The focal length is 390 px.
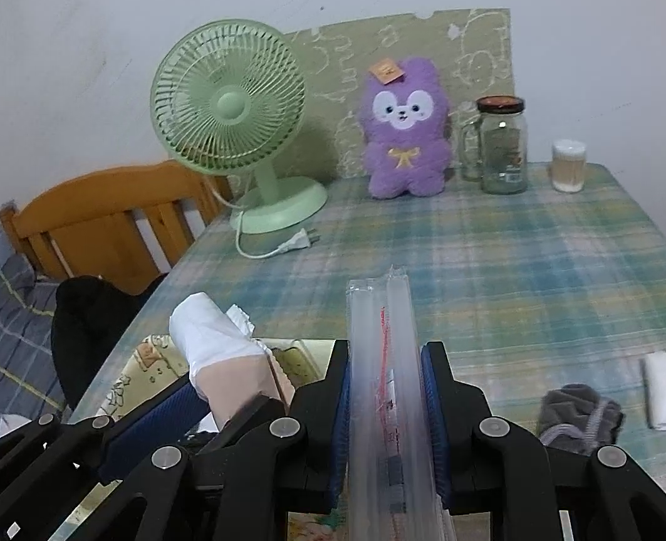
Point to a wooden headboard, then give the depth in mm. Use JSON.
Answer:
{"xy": [101, 214], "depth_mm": 857}

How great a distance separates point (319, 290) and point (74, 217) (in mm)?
845

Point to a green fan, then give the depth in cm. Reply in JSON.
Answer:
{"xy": [230, 114], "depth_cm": 45.5}

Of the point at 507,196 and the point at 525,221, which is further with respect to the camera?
the point at 507,196

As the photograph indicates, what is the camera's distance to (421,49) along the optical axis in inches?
21.47

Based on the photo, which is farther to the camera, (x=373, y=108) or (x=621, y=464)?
(x=373, y=108)

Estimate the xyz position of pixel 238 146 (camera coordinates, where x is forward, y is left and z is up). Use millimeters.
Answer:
(492, 131, 164)

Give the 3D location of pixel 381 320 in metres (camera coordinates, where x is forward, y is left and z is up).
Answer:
(0.117, -0.015, -0.015)

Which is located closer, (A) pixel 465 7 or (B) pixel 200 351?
(B) pixel 200 351

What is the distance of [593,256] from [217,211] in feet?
2.222

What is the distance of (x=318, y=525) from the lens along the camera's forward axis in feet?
0.611

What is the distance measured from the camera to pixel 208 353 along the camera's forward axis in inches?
5.57

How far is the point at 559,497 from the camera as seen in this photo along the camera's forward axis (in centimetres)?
6.0

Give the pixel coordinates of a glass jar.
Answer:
(504, 145)

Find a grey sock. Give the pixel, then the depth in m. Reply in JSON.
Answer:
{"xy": [578, 418], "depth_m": 0.208}

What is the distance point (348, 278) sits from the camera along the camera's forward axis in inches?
18.00

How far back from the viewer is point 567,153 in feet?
1.564

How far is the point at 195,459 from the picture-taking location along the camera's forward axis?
7.7 centimetres

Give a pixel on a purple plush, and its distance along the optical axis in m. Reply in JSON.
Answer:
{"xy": [405, 130], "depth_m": 0.541}

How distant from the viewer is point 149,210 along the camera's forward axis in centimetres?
82.2

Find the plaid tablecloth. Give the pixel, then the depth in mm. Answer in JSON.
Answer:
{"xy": [515, 264], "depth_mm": 405}

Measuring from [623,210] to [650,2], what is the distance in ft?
1.316

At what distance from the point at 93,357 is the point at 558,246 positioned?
89.8 cm
